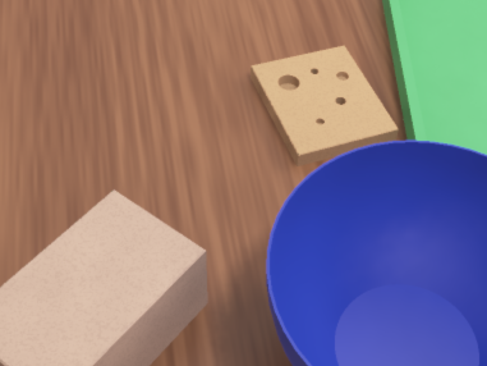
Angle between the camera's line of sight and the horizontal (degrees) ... 51
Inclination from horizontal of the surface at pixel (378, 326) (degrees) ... 0
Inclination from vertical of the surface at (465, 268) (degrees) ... 39
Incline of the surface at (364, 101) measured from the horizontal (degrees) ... 0
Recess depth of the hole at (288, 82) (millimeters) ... 7
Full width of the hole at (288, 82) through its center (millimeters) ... 13
